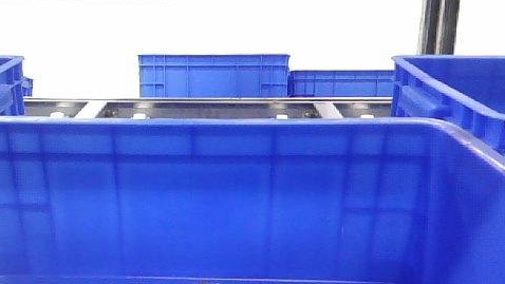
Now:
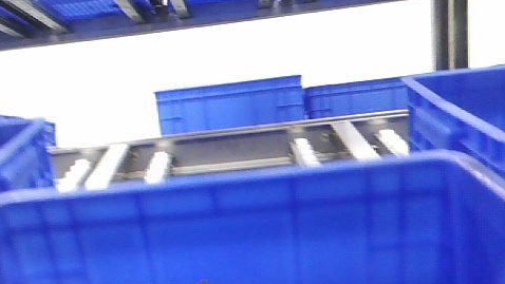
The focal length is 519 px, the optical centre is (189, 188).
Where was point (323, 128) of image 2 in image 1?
[306, 107]
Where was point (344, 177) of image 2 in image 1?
[328, 134]
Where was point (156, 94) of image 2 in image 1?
[140, 57]
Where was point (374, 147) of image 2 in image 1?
hidden
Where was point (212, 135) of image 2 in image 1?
[194, 102]
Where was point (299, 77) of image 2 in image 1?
[287, 57]
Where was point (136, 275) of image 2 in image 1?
[103, 215]
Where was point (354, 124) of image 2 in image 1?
[336, 106]
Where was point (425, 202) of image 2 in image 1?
[404, 167]
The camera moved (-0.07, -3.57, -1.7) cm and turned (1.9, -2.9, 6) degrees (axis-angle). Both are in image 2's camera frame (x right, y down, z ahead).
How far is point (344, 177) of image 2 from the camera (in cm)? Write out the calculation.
Match in image 1: (328, 134)
Lens distortion: small
Corrected for the turn = (328, 134) rotated by (-1.9, 2.9, -6) degrees = (350, 135)
Disparity in y = 135 - 177 = -42 px
Pixels from centre = 135 - 188 = -53 px
Depth = (focal length * move down - pixels from centre * move ahead) / disparity = (519 * (-3.57) - (-53) * (-1.7)) / (-42) = (-1852.83 - 90.1) / (-42) = -1942.93 / (-42) = 46.3 cm
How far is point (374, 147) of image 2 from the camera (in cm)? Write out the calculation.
Match in image 1: hidden, so can't triangulate
Estimated depth ≈ 110.0 cm
